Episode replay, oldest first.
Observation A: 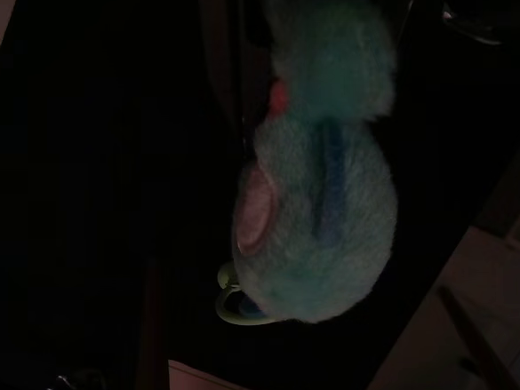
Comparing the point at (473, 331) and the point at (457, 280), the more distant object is the point at (457, 280).
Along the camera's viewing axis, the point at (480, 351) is 63 cm out.
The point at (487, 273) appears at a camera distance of 89 cm.
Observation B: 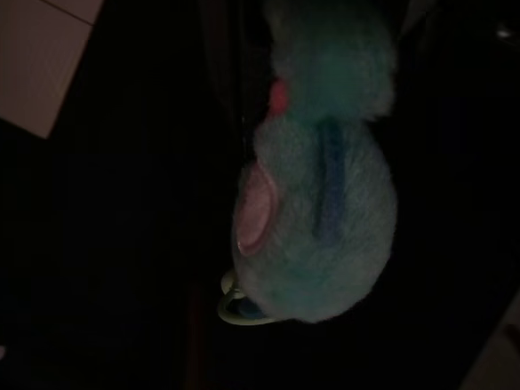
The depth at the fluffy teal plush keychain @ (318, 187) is 7 cm.
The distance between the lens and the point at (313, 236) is 7 cm.
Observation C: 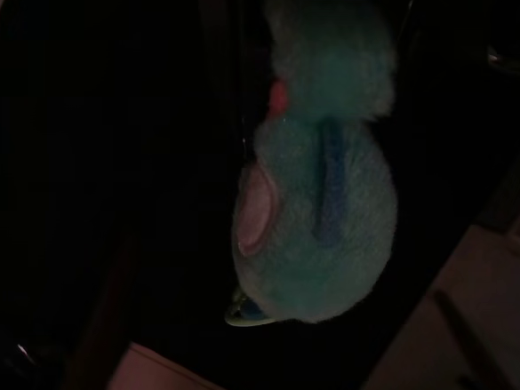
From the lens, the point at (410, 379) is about 85 cm away.
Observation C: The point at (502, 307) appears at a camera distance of 84 cm.
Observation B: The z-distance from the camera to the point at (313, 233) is 7 cm.
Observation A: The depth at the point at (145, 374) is 45 cm.
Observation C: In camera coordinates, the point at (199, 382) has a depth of 83 cm.
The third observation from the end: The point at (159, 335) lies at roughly 54 cm from the camera.
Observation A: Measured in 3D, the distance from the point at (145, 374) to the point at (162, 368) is 4 cm.
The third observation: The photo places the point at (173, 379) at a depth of 83 cm.
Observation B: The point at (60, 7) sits 66 cm from the camera.
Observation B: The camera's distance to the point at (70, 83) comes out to 68 cm.
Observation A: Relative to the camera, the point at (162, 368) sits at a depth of 49 cm.
